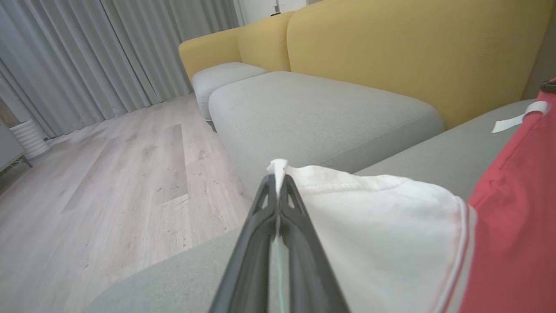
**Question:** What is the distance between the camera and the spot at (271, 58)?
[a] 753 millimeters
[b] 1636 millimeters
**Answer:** [b] 1636 millimeters

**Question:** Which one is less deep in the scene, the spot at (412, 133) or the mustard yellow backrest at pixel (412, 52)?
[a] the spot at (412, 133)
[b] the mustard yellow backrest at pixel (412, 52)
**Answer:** [a] the spot at (412, 133)

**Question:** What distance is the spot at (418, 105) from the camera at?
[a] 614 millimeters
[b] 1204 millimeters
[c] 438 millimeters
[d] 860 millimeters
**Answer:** [a] 614 millimeters

